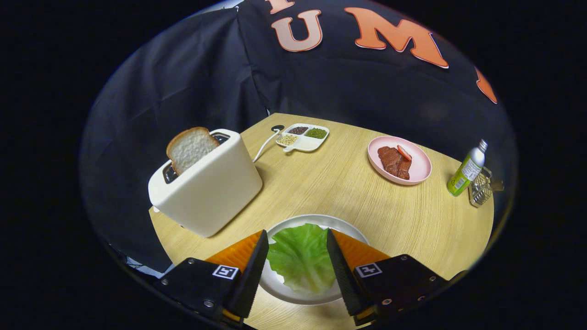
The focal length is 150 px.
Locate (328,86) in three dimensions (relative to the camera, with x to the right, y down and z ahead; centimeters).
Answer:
(14.2, -45.2, 59.2)

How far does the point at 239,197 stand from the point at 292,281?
208 mm

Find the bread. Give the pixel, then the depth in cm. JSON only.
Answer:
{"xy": [191, 147], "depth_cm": 20.2}

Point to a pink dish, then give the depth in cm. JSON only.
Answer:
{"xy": [419, 176], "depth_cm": 30.1}

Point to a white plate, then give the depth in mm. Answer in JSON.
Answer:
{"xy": [341, 225], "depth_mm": 245}

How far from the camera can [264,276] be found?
18.5cm

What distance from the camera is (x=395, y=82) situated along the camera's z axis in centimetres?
36.2

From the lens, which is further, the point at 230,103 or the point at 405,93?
the point at 230,103

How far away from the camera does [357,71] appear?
1.417 ft

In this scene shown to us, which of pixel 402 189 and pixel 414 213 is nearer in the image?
pixel 414 213

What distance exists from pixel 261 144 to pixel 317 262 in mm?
458

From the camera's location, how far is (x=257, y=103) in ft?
2.946

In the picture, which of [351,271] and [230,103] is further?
[230,103]

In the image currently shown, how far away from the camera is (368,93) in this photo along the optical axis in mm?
479

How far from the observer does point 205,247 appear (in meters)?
0.243

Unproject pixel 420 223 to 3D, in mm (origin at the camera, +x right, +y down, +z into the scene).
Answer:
(263, 130, 221)

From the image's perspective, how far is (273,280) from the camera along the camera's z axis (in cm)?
18.1

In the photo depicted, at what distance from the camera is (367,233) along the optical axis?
0.243m

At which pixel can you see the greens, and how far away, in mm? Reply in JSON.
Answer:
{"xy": [303, 256], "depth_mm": 203}

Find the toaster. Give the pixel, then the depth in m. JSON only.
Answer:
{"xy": [206, 192], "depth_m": 0.215}

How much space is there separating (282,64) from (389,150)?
2.562 feet

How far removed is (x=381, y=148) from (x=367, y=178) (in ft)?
0.427
